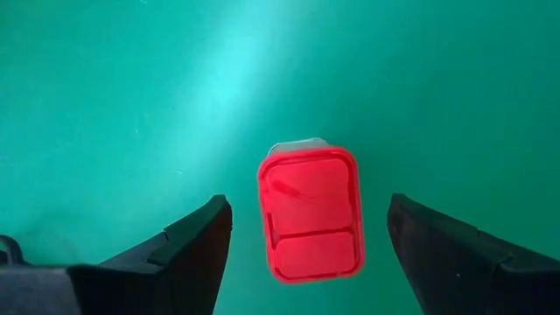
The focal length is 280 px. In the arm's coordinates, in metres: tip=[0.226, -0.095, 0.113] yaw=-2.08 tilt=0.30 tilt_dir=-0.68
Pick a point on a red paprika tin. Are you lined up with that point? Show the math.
Red paprika tin: at (311, 217)
Going straight down, the gripper lands at: (299, 196)
Gap right in the image ≈ 0.006 m
Gap up in the image ≈ -0.011 m
Image right, in the arm's axes = (cos(yaw), sin(yaw)) = (cos(-2.08), sin(-2.08)) = (-0.487, -0.873)
Image up, in the arm's axes = (-sin(yaw), cos(yaw)) = (0.873, -0.487)
Move = gap right * image right + gap up * image up = 0.006 * (-0.487, -0.873) + (-0.011) * (0.873, -0.487) = (-0.013, 0.000) m
Goal = tip + move = (0.226, -0.095) + (-0.013, 0.000) = (0.213, -0.095) m
Length of the move = sqrt((-0.013)^2 + 0.000^2) = 0.013 m
Lined up (within 0.02 m)? 0.013 < 0.02, so yes
